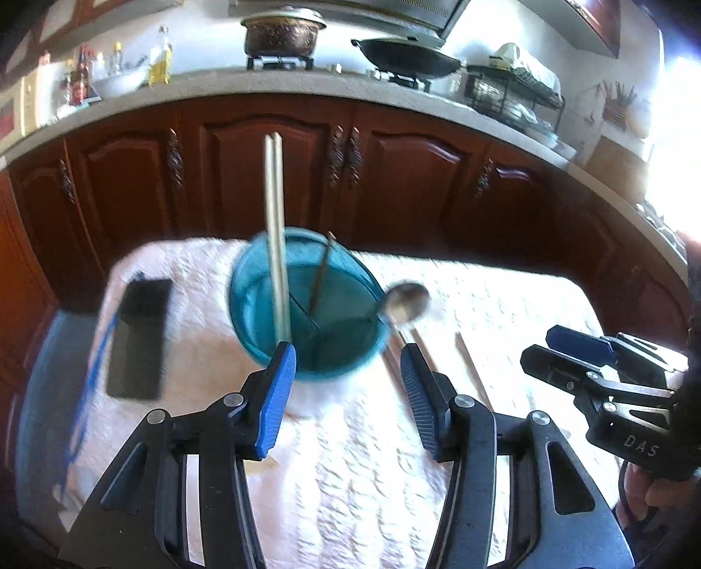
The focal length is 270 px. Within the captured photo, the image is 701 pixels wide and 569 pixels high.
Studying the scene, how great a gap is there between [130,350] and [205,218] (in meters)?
0.494

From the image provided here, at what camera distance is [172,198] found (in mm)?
570

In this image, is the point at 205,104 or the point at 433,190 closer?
the point at 205,104

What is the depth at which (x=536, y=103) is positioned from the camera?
94.1 centimetres

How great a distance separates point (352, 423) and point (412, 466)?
7.6cm

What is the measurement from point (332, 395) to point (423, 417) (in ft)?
0.643

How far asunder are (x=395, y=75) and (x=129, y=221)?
0.942 m

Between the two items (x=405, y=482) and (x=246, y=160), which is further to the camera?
(x=246, y=160)

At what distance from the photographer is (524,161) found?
2.154ft

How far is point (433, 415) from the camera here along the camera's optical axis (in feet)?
0.250

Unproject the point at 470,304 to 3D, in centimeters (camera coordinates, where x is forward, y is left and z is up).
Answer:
(36.4, -18.0, -2.6)

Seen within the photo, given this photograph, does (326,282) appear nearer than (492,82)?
Yes

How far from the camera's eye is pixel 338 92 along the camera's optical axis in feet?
1.537

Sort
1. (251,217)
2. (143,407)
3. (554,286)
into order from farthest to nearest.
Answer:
(251,217)
(554,286)
(143,407)

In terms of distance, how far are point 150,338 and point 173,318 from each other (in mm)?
40

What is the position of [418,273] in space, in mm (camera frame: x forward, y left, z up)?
(361, -98, 18)

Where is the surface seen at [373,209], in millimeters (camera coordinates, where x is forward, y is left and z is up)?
(720, -74, 210)

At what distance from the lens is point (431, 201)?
0.730 m

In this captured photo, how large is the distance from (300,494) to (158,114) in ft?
2.391

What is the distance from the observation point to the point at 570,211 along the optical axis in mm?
683

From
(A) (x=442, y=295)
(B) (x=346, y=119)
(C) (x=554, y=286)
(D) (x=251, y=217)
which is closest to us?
(A) (x=442, y=295)

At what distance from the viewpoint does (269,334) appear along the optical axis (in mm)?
222

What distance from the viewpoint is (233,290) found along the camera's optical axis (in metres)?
0.180
